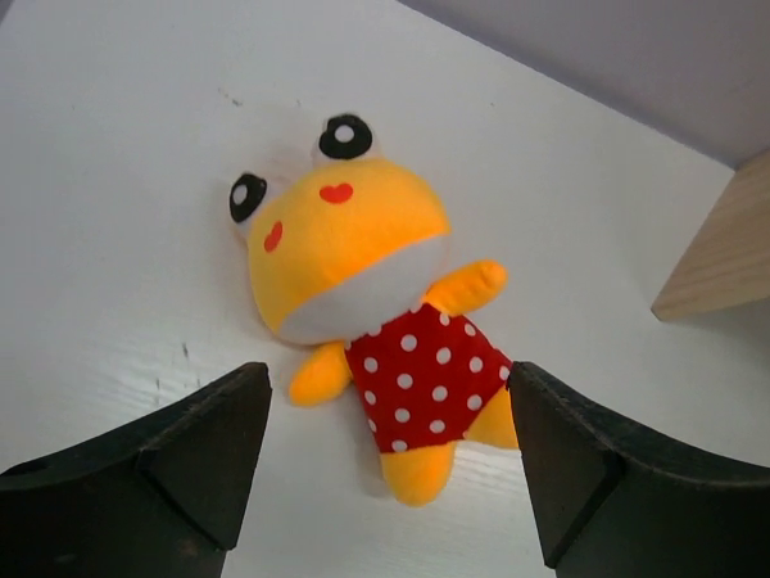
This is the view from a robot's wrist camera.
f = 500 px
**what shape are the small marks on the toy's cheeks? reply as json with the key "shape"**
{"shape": "heart"}

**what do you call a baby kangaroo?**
a baby kangaroo is called a joey.

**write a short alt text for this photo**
a plush toy with big eyes and a red polka dot outfit lies on a white surface between two dark gripper fingers.

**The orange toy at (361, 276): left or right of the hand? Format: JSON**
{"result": "left"}

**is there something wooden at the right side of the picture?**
yes, part of a light wooden object shows at the right edge.

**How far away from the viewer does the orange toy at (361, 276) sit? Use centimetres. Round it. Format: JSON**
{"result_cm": 23}

